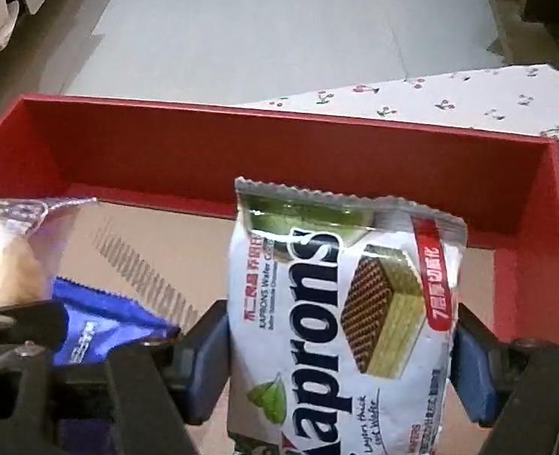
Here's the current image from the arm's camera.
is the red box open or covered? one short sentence The red box is open at the top.
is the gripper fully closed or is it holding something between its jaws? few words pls Holding something, not fully closed
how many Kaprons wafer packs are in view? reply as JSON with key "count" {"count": 1}
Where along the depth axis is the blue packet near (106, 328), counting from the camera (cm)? Around 25.3 cm.
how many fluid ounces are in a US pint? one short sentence A US pint is 16 US fluid ounces.
